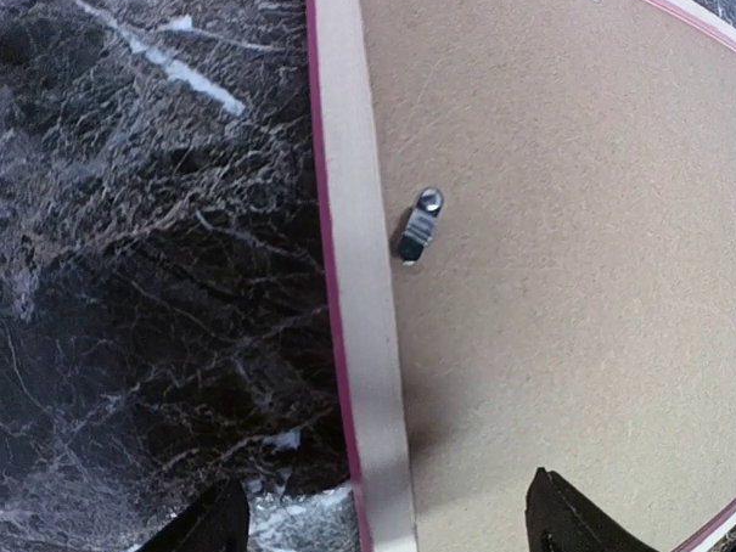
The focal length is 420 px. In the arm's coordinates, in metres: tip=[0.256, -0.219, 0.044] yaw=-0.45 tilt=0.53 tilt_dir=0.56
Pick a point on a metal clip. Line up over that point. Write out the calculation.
Metal clip: at (422, 220)
Spot straight below the gripper: (363, 464)
Offset right in the picture ≈ 0.022 m
Offset up in the picture ≈ 0.073 m
Picture right, in the arm's axes = (cos(yaw), sin(yaw)) = (cos(-0.45), sin(-0.45)) = (0.900, -0.435)
Picture up, in the arm's axes = (-sin(yaw), cos(yaw)) = (0.435, 0.900)
Move = offset right × picture right + offset up × picture up = 0.022 × (0.900, -0.435) + 0.073 × (0.435, 0.900) = (0.052, 0.056) m
Target = tip + move = (0.256, -0.219) + (0.052, 0.056) = (0.308, -0.163) m
Length of the move = √(0.052² + 0.056²) = 0.076 m
Lined up before the move (within 0.02 m)? 0.076 ≥ 0.02, so no
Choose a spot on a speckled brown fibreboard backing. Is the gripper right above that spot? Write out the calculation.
Speckled brown fibreboard backing: at (588, 314)
Spot straight below the gripper: (363, 464)
Offset right in the picture ≈ 0.089 m
Offset up in the picture ≈ 0.041 m
Picture right, in the arm's axes = (cos(yaw), sin(yaw)) = (cos(-0.45), sin(-0.45)) = (0.900, -0.435)
Picture up, in the arm's axes = (-sin(yaw), cos(yaw)) = (0.435, 0.900)
Move = offset right × picture right + offset up × picture up = 0.089 × (0.900, -0.435) + 0.041 × (0.435, 0.900) = (0.098, -0.002) m
Target = tip + move = (0.256, -0.219) + (0.098, -0.002) = (0.354, -0.221) m
Length of the move = √(0.098² + (-0.002)²) = 0.098 m
Lined up (within 0.02 m)? 0.098 ≥ 0.02, so no
